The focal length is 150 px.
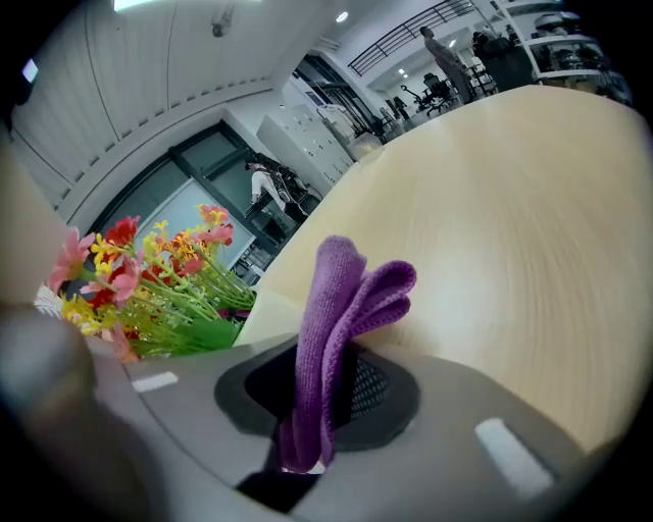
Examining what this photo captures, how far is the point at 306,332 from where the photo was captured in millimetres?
71

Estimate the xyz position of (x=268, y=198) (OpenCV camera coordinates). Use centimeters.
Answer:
(-89.3, -98.0, 235.7)

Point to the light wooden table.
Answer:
(510, 195)

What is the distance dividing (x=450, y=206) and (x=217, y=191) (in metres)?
2.509

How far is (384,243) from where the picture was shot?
8.74 inches

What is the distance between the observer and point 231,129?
1913 millimetres

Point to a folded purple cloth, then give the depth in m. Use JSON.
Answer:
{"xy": [336, 307], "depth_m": 0.073}

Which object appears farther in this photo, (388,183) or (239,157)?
(239,157)

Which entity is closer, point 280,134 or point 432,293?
point 432,293

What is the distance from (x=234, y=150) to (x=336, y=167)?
1.798 meters

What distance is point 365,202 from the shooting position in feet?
1.204

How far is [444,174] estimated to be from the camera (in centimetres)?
21.6

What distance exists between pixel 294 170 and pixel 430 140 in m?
2.141

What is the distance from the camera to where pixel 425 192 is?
226 mm

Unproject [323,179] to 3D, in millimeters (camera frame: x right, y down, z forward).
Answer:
(6, -1106, 2044)

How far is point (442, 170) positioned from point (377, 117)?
7.308 meters

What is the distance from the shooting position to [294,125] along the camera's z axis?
1766mm

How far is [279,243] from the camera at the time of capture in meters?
2.434
